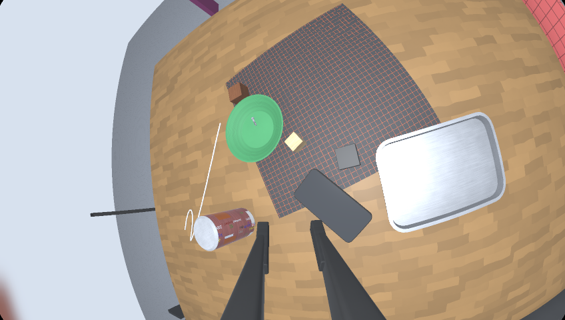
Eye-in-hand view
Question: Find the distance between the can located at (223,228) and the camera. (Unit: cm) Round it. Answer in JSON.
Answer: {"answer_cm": 33}

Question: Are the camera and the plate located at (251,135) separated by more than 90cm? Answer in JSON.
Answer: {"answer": false}

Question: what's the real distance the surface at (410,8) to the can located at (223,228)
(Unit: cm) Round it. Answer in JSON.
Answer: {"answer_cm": 59}

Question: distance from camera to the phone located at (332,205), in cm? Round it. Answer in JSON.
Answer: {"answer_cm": 34}

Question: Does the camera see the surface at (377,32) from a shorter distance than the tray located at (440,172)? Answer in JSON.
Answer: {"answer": false}

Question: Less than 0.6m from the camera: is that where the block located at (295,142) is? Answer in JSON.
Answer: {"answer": true}

